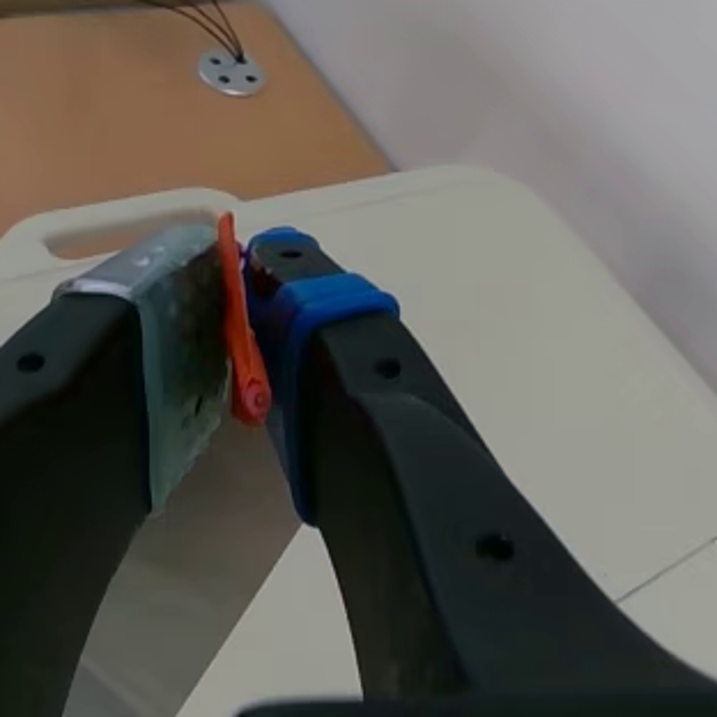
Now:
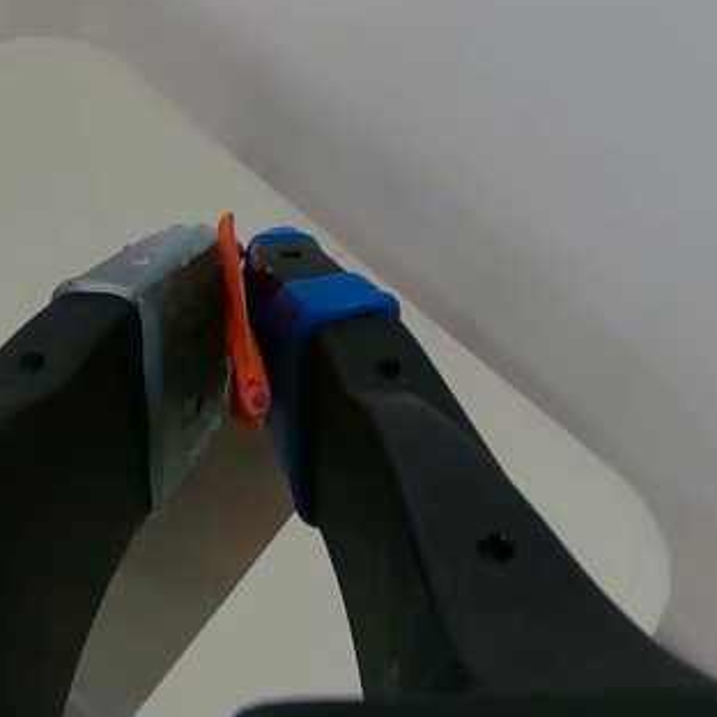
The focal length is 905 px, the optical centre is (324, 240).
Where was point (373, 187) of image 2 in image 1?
out of view
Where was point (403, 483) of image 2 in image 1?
on the gripper
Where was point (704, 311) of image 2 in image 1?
out of view
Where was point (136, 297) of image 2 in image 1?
on the gripper
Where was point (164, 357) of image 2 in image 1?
on the gripper
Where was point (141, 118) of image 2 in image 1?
[569, 277]
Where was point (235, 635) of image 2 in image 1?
out of view
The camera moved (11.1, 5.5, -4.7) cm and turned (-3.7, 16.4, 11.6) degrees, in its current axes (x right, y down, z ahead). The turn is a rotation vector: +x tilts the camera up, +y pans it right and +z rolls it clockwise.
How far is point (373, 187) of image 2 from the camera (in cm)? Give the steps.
In image 1: out of view, so can't triangulate
Estimated depth: about 74.2 cm
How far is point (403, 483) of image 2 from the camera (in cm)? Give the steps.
In image 1: it moves with the camera, so can't triangulate
Estimated depth: about 7.2 cm
